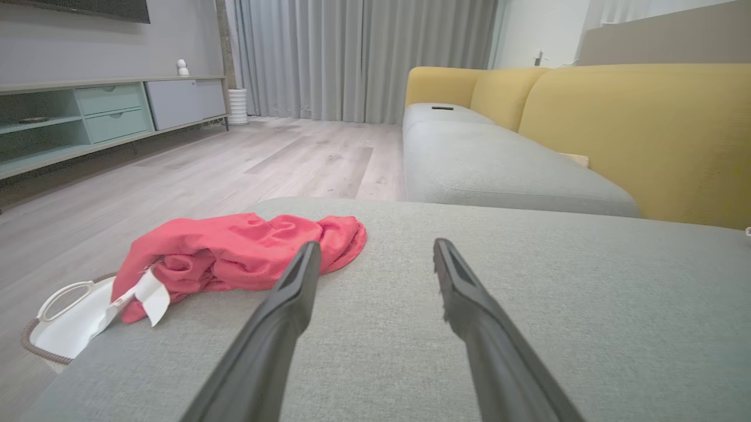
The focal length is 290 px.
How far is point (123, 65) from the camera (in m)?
2.058
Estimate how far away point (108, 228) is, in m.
1.107
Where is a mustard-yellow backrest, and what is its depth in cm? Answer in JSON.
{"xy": [653, 118], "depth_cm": 74.3}
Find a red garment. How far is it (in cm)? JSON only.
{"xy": [227, 252], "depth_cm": 26.2}
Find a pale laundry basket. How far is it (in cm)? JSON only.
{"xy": [63, 343], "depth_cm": 50.7}
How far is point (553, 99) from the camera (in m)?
1.293
